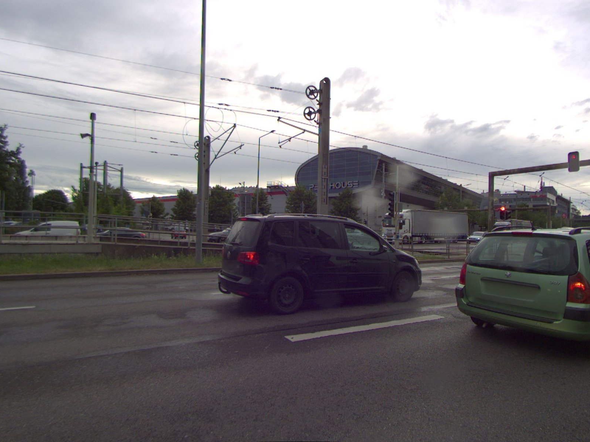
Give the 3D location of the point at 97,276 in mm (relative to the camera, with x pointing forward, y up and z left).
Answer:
(9264, -1353, 5002)

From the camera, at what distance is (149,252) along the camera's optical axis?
1252 cm

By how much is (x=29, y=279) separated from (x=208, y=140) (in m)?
18.0

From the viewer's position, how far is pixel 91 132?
38.8 feet

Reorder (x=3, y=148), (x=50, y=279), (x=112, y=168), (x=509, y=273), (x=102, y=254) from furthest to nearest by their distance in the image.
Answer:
(x=112, y=168)
(x=3, y=148)
(x=102, y=254)
(x=50, y=279)
(x=509, y=273)

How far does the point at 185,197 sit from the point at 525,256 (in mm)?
78498

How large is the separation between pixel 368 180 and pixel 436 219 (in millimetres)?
26376

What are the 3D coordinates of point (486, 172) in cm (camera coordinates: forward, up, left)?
(2421, 312, -1290)

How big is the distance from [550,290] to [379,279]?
10.5ft

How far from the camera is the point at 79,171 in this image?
141 ft

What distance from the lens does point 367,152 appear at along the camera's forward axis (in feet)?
237

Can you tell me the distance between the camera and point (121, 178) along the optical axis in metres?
45.2

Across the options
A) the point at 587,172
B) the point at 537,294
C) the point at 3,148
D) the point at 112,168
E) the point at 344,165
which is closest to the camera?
the point at 537,294

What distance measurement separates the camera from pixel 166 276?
9.38 metres

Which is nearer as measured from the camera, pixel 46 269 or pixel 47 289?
pixel 47 289

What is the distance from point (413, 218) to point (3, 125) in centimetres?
4118

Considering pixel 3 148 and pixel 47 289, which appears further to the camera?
pixel 3 148

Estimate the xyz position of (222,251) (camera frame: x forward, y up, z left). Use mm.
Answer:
(5676, -460, 1126)

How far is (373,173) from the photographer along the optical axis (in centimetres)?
7151

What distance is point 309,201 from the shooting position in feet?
226

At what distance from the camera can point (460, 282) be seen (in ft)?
17.1

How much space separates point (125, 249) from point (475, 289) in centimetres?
1092

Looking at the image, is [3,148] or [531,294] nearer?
[531,294]
